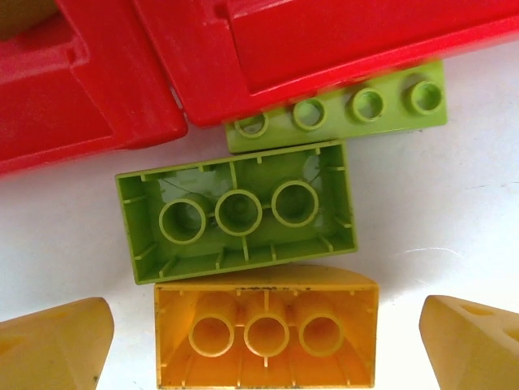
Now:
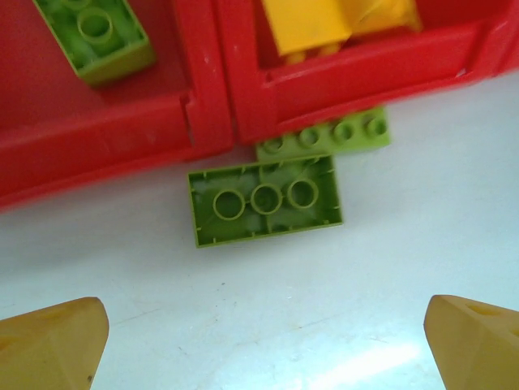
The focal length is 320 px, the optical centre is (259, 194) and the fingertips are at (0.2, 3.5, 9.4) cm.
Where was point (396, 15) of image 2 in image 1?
out of view
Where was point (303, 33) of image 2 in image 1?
out of view
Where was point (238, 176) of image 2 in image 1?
[198, 177]
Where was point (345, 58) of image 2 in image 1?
out of view
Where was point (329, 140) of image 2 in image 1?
[342, 119]
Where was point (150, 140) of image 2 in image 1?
[44, 124]
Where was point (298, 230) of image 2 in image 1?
[285, 260]
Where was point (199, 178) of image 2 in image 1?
[139, 179]
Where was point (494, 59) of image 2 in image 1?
out of view
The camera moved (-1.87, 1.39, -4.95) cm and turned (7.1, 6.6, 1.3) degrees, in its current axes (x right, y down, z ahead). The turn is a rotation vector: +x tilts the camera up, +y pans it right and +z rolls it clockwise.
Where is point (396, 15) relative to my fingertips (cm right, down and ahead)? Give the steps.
In image 1: out of view, so can't triangulate
Estimated depth ≈ 13.4 cm
Right of the camera = (x - centre x) × depth / focal length = (396 - 259) × 13.4 / 320 = 5.7 cm
Down from the camera = (y - centre y) × depth / focal length = (15 - 194) × 13.4 / 320 = -7.5 cm
Offset = (right, down, depth) - fingertips = (5.7, -7.5, 13.4) - (0.2, 3.5, 9.4) = (5.5, -11.0, 4.0) cm
If I closed now, would that point be between the fingertips? no
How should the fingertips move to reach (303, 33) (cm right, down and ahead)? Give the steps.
In image 1: out of view, so can't triangulate
Estimated depth ≈ 12.9 cm
Right of the camera = (x - centre x) × depth / focal length = (303 - 259) × 12.9 / 320 = 1.8 cm
Down from the camera = (y - centre y) × depth / focal length = (33 - 194) × 12.9 / 320 = -6.5 cm
Offset = (right, down, depth) - fingertips = (1.8, -6.5, 12.9) - (0.2, 3.5, 9.4) = (1.6, -10.0, 3.5) cm
If I closed now, would that point be between the fingertips? no
